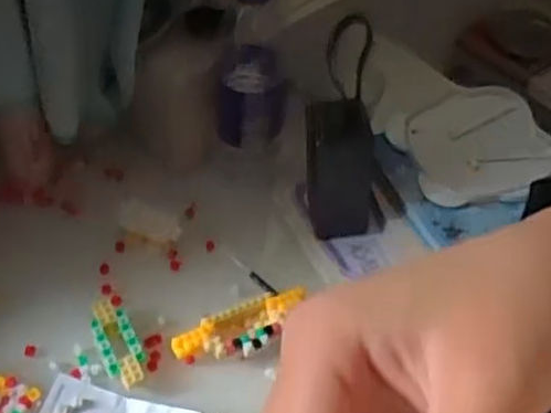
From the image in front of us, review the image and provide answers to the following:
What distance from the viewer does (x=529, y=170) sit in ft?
2.322

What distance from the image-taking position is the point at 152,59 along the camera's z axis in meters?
0.631

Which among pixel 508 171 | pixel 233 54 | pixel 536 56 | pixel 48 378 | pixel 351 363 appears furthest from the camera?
pixel 536 56

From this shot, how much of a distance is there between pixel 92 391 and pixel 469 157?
403 millimetres

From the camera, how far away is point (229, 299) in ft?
2.126

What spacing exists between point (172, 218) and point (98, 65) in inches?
5.98

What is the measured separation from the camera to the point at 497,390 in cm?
17.6

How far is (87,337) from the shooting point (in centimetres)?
59.2

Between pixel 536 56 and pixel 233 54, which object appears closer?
pixel 233 54

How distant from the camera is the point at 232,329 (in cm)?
59.8

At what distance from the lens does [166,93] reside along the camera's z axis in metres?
0.658

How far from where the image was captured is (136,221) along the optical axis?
645 mm

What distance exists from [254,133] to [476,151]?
0.227 metres

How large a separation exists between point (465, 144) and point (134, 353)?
1.226 ft

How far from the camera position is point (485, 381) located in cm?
17.8

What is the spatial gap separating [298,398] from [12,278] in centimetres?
49.3

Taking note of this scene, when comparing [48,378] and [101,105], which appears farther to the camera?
[101,105]

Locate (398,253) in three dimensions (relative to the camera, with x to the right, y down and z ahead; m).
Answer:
(0.113, 0.042, 0.692)

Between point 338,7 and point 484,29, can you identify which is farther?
point 484,29

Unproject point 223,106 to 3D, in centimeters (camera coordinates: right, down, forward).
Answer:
(-4.4, -8.5, 62.0)

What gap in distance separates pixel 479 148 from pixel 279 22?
0.232m

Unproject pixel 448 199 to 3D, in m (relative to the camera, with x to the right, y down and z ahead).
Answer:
(0.158, -0.007, 0.679)

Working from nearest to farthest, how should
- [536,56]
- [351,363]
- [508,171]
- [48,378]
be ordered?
[351,363] < [48,378] < [508,171] < [536,56]
